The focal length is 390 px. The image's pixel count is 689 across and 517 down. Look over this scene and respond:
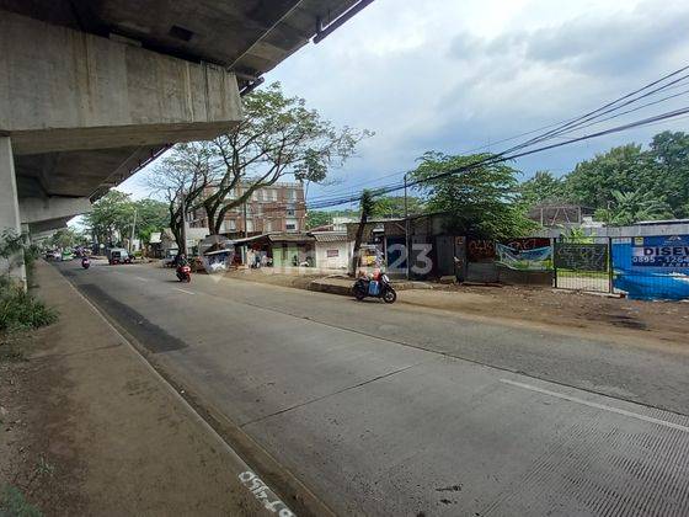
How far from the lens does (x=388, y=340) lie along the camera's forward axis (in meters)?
7.35

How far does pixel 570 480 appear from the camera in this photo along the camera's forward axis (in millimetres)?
3117

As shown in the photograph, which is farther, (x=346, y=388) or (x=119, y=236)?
(x=119, y=236)

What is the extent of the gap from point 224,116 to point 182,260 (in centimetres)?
1631

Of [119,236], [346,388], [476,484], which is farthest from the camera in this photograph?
[119,236]

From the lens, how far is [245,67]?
32.6 feet

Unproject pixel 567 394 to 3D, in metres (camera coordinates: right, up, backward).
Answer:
(2.61, -1.61, -4.80)

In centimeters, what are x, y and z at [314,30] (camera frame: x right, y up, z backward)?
(-67, 490, -830)

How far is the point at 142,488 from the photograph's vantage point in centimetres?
271

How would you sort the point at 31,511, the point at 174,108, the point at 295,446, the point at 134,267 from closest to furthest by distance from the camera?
1. the point at 31,511
2. the point at 295,446
3. the point at 174,108
4. the point at 134,267

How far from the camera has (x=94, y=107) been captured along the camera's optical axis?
296 inches

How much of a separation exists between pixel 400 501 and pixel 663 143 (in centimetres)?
5944

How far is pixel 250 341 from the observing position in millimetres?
7393

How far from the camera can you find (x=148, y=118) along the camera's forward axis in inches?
326

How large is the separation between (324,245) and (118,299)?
62.8 feet

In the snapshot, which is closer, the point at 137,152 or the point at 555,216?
the point at 137,152

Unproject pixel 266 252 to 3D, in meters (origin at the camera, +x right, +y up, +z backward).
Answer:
(-6.33, 0.44, -30.66)

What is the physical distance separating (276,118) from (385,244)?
10.2 metres

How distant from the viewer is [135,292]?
15.6 m

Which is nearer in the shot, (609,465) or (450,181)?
(609,465)

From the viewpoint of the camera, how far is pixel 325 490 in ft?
9.68

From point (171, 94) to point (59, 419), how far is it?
7397 mm

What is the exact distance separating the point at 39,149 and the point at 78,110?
213 cm
